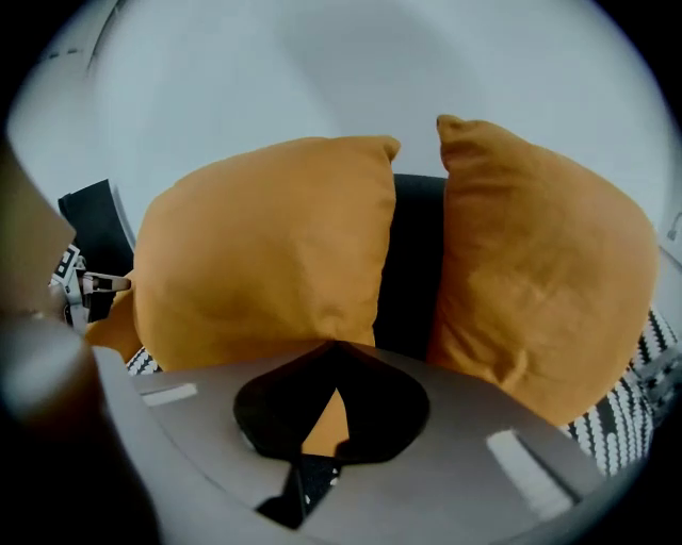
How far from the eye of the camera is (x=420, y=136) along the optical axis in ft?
0.631

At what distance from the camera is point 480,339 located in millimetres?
110

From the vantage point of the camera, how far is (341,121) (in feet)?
0.674

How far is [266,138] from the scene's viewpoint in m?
0.236

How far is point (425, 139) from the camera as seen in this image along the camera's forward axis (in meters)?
0.193

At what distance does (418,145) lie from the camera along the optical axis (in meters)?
0.200

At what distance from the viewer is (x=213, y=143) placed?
0.249m
